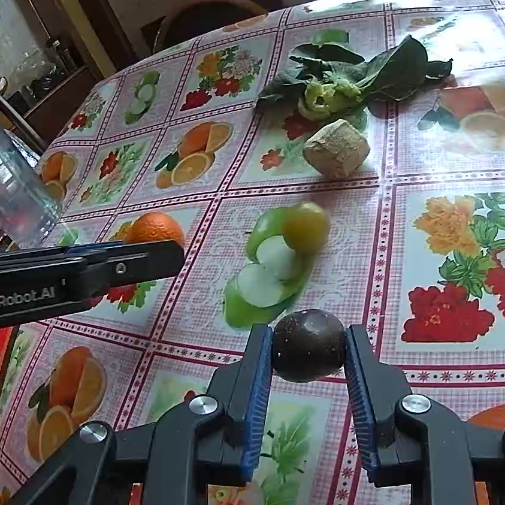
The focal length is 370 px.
**Of the green fruit near (307,220) and the dark round fruit near (311,336), which has the smaller depth?**
That would be the dark round fruit.

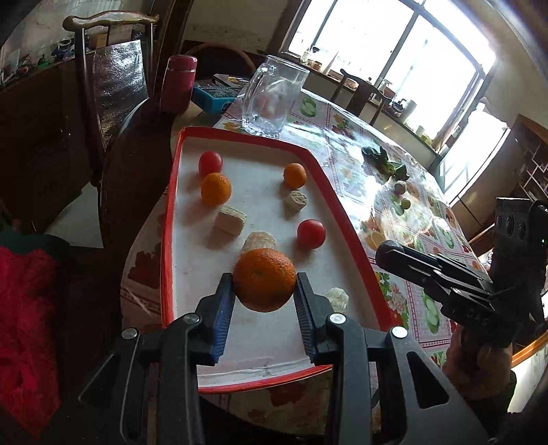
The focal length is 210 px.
**Of the orange near (263,275) and the red-rimmed white tray, which has the smaller depth?**
That would be the orange.

